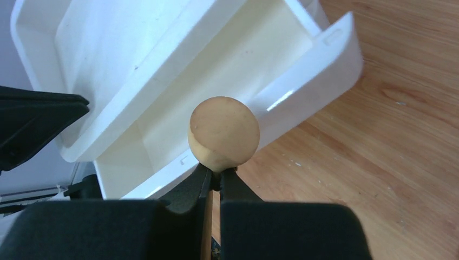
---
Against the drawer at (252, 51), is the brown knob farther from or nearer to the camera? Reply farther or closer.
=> closer
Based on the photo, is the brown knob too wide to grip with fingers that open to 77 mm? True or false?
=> false
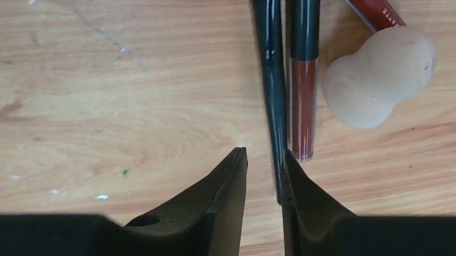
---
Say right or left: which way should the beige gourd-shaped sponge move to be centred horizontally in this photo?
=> left
